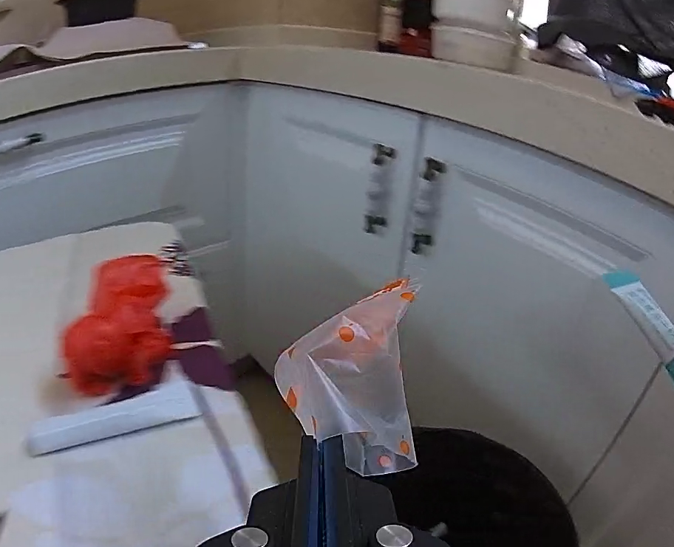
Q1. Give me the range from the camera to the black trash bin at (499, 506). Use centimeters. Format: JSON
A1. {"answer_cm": 42.9}

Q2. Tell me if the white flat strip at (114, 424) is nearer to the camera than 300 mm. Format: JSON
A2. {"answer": true}

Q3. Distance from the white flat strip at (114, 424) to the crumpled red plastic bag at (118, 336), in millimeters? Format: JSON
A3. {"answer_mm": 49}

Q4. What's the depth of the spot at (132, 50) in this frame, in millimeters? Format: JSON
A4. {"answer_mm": 628}

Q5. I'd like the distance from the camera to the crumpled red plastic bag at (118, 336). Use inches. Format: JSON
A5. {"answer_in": 9.0}

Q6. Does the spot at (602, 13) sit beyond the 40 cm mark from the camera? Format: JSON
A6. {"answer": true}

